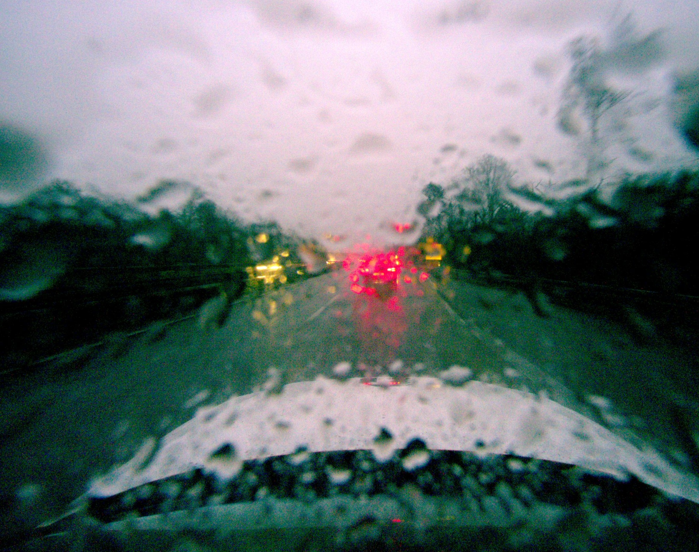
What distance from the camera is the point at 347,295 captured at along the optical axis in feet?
46.8

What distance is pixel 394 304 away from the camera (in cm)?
1406

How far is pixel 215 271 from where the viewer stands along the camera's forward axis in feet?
50.1

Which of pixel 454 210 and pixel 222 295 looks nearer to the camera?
pixel 222 295

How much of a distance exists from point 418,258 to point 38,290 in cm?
4030

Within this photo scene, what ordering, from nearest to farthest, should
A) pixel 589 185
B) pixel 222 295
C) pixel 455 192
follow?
pixel 222 295
pixel 589 185
pixel 455 192

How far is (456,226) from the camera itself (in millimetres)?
42809

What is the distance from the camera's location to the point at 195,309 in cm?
1096

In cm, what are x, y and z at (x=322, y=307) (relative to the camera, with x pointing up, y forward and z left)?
(-97, 1044, 80)

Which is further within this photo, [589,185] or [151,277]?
[589,185]

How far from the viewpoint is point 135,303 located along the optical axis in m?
9.47

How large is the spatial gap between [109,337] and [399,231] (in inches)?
1590

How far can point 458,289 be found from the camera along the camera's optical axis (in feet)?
142

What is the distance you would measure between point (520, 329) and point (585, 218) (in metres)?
24.9

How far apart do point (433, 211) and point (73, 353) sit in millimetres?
42094

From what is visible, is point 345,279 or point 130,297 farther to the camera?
point 345,279

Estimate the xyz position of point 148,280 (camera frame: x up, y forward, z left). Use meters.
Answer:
(-0.09, 11.36, 6.62)

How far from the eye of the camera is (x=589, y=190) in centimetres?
2406

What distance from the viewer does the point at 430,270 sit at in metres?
44.2

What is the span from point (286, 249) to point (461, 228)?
1050 inches

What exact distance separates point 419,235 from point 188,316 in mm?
38361

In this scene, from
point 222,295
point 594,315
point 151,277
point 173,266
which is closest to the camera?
point 594,315

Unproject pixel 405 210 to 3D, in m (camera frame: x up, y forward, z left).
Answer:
(9.24, 44.04, -8.27)
